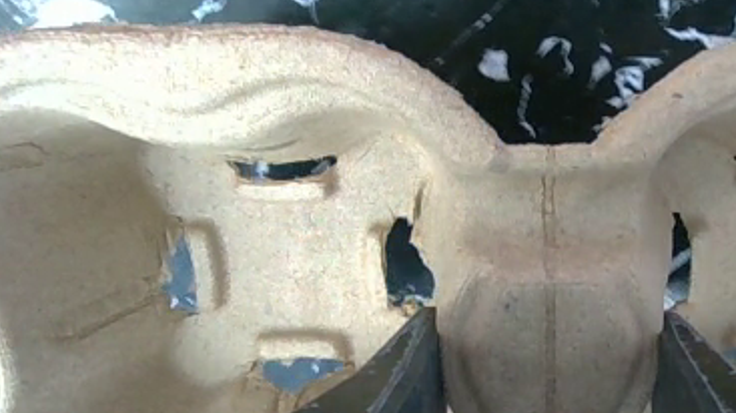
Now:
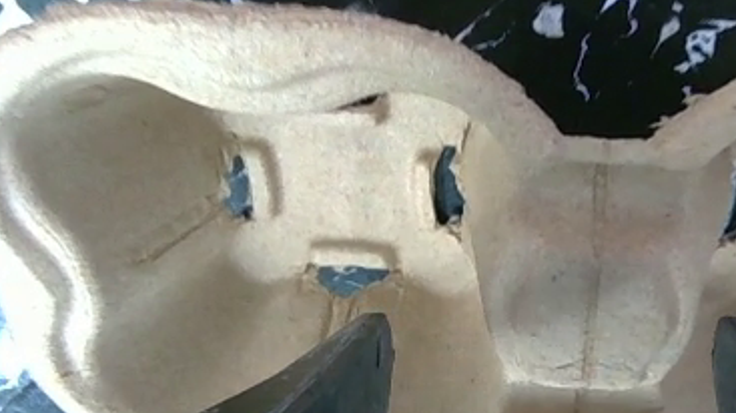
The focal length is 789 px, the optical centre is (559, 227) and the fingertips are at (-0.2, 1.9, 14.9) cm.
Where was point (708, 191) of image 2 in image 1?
[656, 213]
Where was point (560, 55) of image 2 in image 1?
[505, 95]
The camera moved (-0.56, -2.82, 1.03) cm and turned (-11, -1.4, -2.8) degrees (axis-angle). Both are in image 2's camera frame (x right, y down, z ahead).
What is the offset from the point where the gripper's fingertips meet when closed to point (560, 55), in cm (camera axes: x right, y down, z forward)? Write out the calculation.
Same point in image 1: (505, 95)
Lens distortion: small
Without the rotation = (505, 95) rotated by (11, 1.4, 2.8) degrees = (533, -70)
Parallax in y = -70 - 55 = -125 px
Pixels from centre = -70 - 227 = -297 px
Depth = (focal length · move down - pixels from centre · move ahead) / parallax = (789 · (-2.82) - (-297) · 1.03) / (-125) = (-2224.98 - (-305.91)) / (-125) = -1919.07 / (-125) = 15.4 cm
Right of the camera = (x - centre x) · depth / focal length = (560 - 559) · 15.4 / 789 = 0.0 cm
Down from the camera = (y - centre y) · depth / focal length = (55 - 227) · 15.4 / 789 = -3.4 cm
Offset = (right, down, depth) - fingertips = (0.0, -3.4, 15.4) - (-0.2, 1.9, 14.9) = (0.2, -5.3, 0.5) cm
Between the fingers? no
